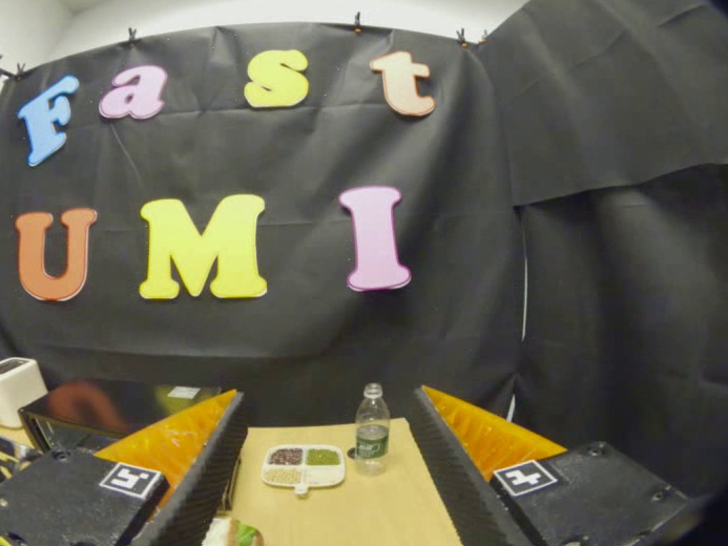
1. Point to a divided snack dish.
x=300, y=467
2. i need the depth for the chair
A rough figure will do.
There isn't a chair in this view.
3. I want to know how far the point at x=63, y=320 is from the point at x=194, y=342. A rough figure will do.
About 41 cm.
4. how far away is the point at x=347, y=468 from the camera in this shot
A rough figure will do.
About 59 cm.
